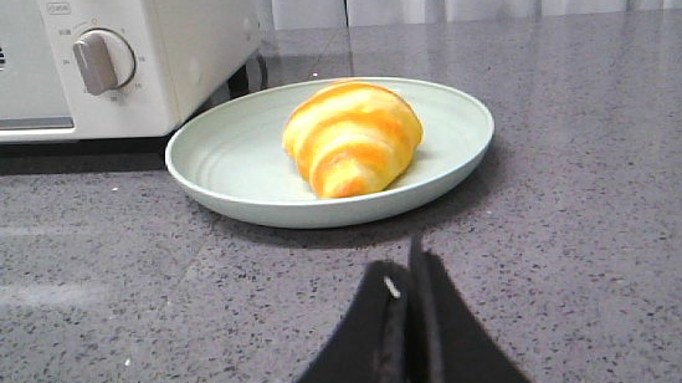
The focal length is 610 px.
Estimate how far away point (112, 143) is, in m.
0.418
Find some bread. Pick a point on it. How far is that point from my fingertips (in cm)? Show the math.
Where the fingertips would meet: pixel (409, 306), depth ≈ 11.7 cm
Bread: pixel (353, 137), depth ≈ 33.1 cm
Forward = object depth - fingertip depth = 33.1 - 11.7 = 21.4 cm
Right of the fingertips ≈ -2.5 cm
Down from the fingertips ≈ -3.2 cm
Distance = √(forward² + right² + down²) = √(21.4² + (-2.5)² + (-3.2)²) = 21.8 cm
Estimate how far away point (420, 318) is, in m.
0.090
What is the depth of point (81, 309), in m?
0.271
